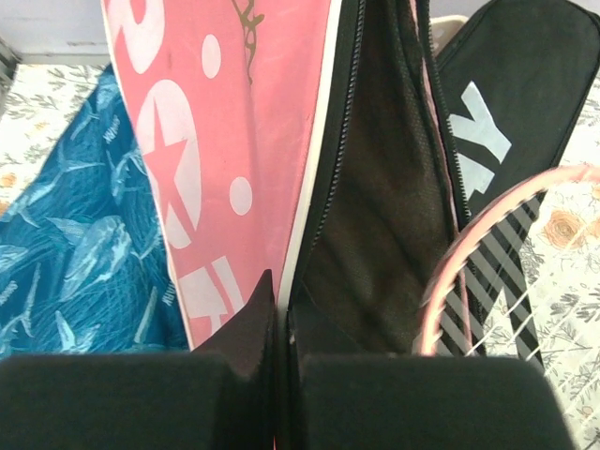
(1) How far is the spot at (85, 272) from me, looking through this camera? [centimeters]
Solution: approx. 32.6 cm
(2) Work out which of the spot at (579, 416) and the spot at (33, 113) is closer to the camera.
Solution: the spot at (579, 416)
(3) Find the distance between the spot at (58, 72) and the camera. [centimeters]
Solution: approx. 46.1 cm
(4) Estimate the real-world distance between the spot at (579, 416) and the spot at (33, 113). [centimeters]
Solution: approx. 61.6 cm
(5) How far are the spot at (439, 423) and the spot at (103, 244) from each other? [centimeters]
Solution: approx. 34.8 cm
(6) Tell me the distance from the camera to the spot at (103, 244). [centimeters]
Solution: approx. 33.2 cm
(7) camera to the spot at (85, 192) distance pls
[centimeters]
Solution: approx. 34.1 cm
